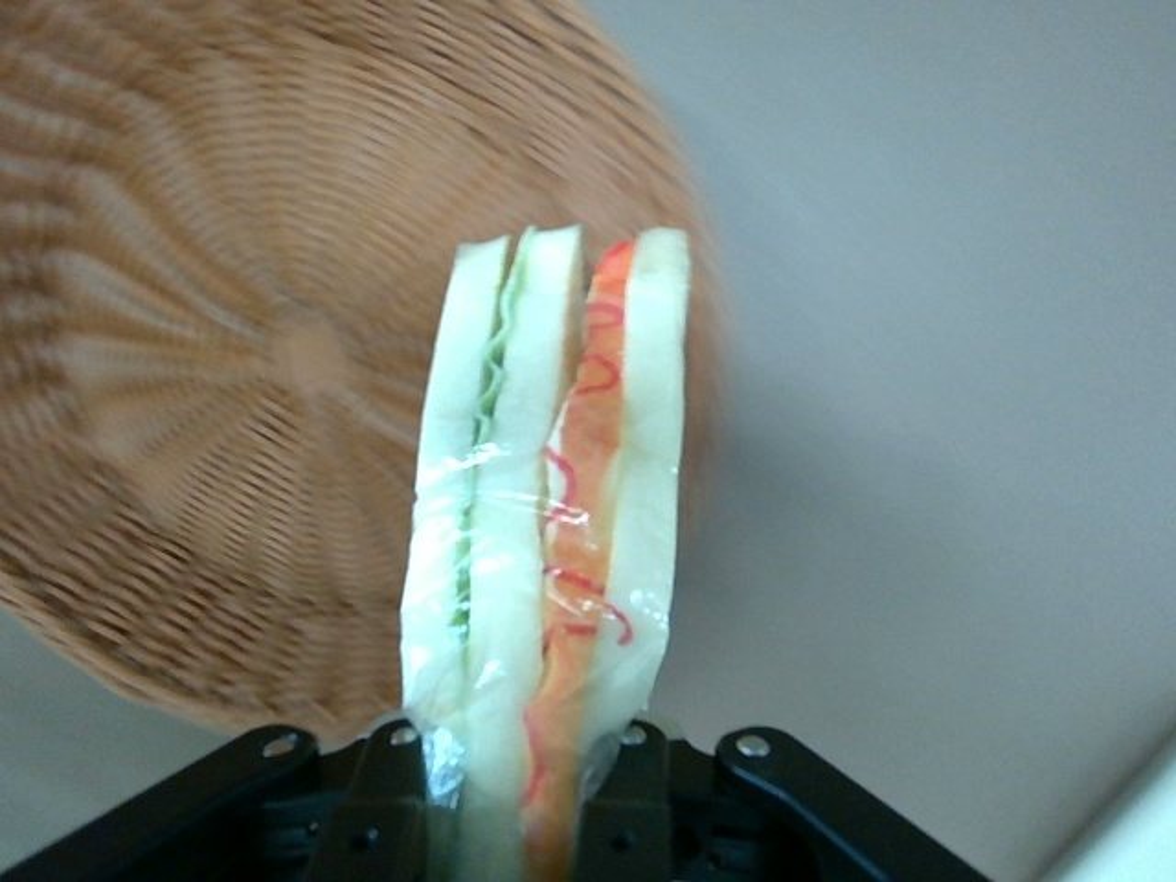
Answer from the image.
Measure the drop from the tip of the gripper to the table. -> around 0.136m
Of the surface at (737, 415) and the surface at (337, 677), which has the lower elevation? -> the surface at (737, 415)
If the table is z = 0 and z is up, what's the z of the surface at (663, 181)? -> around 0.050m
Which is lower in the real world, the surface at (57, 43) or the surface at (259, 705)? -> the surface at (57, 43)
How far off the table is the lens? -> around 0.280m
